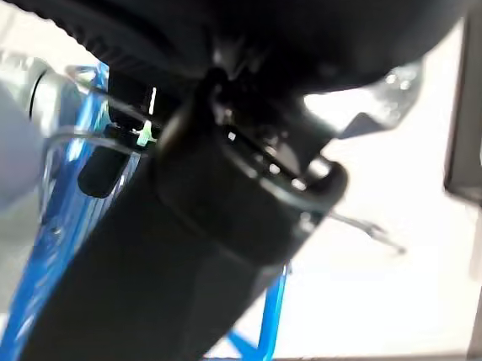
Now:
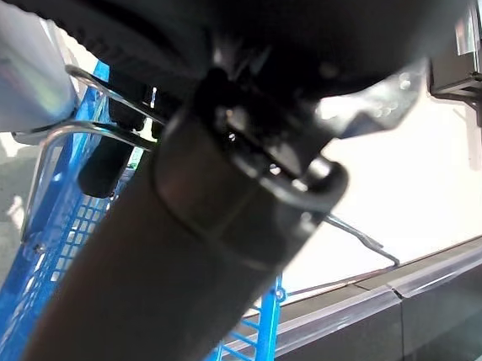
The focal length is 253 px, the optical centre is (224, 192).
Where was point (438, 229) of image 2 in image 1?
[416, 326]
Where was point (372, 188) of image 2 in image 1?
[356, 264]
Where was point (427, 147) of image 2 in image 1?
[427, 241]
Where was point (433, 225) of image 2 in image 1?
[412, 320]
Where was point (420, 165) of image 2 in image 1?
[415, 256]
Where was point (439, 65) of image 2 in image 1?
[461, 164]
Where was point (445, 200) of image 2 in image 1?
[432, 299]
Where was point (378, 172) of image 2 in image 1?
[368, 250]
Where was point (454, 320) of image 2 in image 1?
out of view
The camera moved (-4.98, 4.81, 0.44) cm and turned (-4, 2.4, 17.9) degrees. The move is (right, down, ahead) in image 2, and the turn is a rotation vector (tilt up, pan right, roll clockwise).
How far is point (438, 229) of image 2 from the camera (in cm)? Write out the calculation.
Same point in image 1: (416, 326)
Lens distortion: small
Corrected for the turn = (416, 326) rotated by (4, -2.4, -17.9) degrees = (423, 241)
Shift in x = 423 − 438 = -15 px
Pixels from centre = 423 − 224 = 199 px
Depth = (focal length × move right − pixels from centre × move ahead) / shift = (253 × (-4.98) − 199 × 0.44) / (-15) = (-1259.94 − 87.56) / (-15) = -1347.5 / (-15) = 89.8 cm
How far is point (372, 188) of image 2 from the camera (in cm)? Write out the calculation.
Same point in image 1: (356, 264)
Lens distortion: small
Corrected for the turn = (356, 264) rotated by (4, -2.4, -17.9) degrees = (354, 204)
Shift in x = 354 − 372 = -18 px
Pixels from centre = 354 − 224 = 130 px
Depth = (focal length × move right − pixels from centre × move ahead) / shift = (253 × (-4.98) − 130 × 0.44) / (-18) = (-1259.94 − 57.2) / (-18) = -1317.14 / (-18) = 73.2 cm
